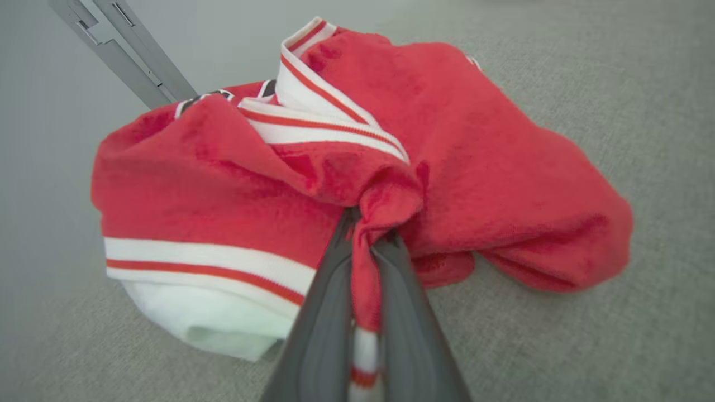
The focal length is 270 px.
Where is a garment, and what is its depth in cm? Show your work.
Position in the image: (214, 213)
Edge pixels: (133, 298), (528, 118)
Size in the image = √((528 − 133)² + (298 − 118)²) = 434 px
True size ≈ 17.8 cm
Distance from the camera = focal length × true size ÷ size in the image = 270 × 17.8 ÷ 434 = 11.1 cm
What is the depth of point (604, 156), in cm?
14.1
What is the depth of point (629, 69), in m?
0.175
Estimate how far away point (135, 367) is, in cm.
14.0
